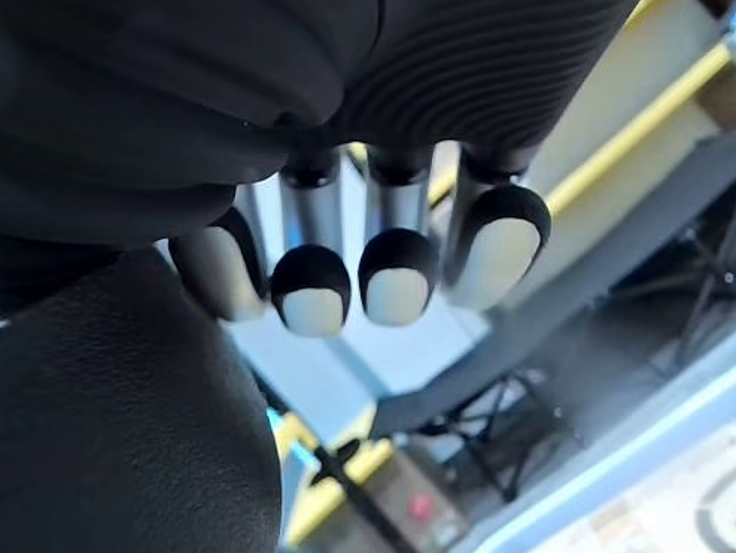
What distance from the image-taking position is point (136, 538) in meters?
0.06

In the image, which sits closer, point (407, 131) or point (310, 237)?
point (407, 131)

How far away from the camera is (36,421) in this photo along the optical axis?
5.6 centimetres

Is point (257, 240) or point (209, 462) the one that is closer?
point (209, 462)

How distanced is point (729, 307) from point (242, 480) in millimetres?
1587

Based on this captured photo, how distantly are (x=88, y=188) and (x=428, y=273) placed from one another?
75 millimetres

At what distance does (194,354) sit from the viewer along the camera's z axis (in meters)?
0.08

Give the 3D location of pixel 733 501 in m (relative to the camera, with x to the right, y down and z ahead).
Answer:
(0.260, 0.160, 0.320)

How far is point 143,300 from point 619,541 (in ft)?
1.47

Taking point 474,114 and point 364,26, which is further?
point 474,114

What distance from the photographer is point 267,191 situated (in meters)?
0.12

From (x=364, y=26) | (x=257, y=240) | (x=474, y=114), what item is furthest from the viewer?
(x=257, y=240)

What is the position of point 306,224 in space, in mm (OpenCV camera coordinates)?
(-15, -13, 113)

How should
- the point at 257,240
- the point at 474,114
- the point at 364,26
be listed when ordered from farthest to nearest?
the point at 257,240 > the point at 474,114 > the point at 364,26

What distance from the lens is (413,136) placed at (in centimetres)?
8.5

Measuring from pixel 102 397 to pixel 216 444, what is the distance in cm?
2.1

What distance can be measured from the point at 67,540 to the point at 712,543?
0.40 m

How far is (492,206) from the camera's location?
9.9 cm

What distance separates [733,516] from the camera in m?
0.31

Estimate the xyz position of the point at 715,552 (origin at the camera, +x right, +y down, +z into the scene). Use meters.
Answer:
(0.233, 0.185, 0.298)

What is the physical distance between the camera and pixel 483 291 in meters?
0.12

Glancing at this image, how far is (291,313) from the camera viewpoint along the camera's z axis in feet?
0.36
